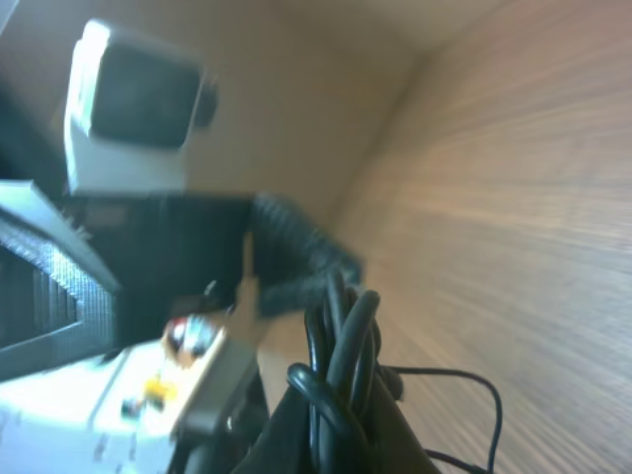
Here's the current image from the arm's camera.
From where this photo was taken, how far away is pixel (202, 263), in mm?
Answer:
212 millimetres.
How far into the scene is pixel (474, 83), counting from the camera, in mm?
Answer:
643 millimetres.
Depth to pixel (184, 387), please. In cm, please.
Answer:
210.3 centimetres.
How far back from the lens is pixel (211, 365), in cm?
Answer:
204.6 centimetres.
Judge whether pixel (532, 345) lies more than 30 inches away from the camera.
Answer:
Nope.
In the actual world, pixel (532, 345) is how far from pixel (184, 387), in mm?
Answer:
2059 millimetres.
